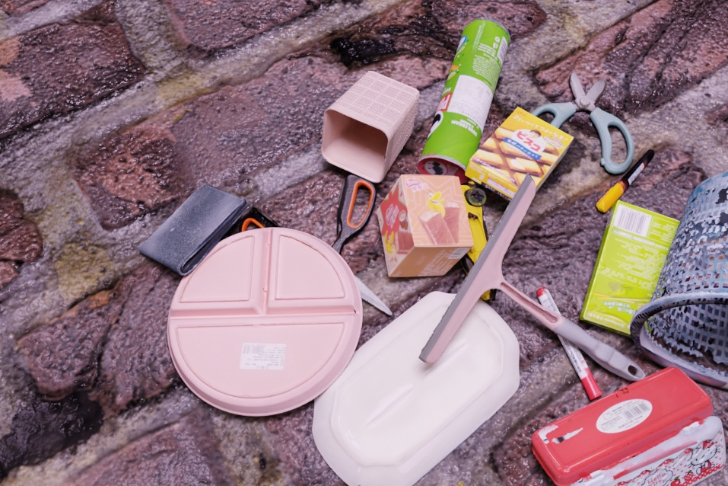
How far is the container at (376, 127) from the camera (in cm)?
90.2
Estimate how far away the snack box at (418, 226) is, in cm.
84.3
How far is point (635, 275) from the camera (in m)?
0.85
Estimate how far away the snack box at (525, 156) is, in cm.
89.3
